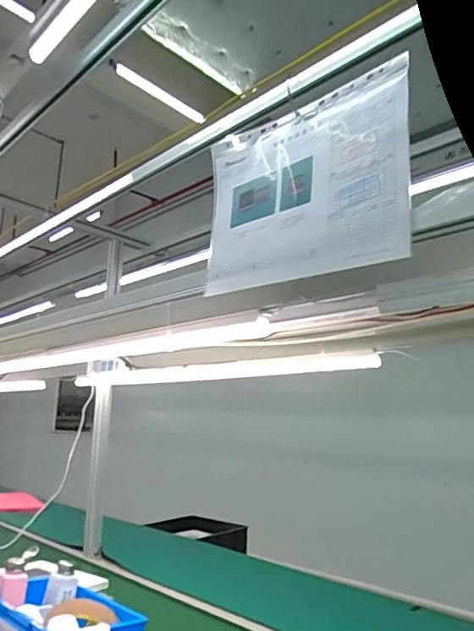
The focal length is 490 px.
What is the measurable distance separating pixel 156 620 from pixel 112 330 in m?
0.668

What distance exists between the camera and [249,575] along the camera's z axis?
1611 mm

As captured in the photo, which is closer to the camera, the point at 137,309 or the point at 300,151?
the point at 300,151

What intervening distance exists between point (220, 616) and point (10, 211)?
149.5cm

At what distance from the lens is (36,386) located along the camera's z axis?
7.088 ft

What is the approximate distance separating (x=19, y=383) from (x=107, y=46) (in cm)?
174.0

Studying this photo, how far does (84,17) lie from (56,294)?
2.172m

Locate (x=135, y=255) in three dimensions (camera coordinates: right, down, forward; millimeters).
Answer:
(-424, -254, 2059)

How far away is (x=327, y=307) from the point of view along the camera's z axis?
860 mm

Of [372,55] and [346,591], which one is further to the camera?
[346,591]

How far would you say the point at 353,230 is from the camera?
0.523 metres

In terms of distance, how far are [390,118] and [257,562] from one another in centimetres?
156.6

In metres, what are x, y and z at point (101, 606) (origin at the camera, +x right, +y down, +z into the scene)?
(-0.271, 0.581, 0.978)

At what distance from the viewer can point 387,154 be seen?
0.512 metres

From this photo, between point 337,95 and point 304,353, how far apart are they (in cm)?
61.5

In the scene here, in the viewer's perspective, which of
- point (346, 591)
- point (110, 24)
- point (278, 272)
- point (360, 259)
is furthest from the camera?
point (346, 591)

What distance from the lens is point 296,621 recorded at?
1.265m

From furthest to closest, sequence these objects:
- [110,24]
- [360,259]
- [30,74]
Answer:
[30,74]
[110,24]
[360,259]

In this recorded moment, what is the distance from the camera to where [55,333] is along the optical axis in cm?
114.2

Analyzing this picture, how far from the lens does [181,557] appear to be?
5.897 feet

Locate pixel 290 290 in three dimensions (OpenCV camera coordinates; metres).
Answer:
(0.068, -0.032, 0.620)

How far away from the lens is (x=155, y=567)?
67.31 inches

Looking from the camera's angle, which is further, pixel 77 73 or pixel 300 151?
pixel 77 73
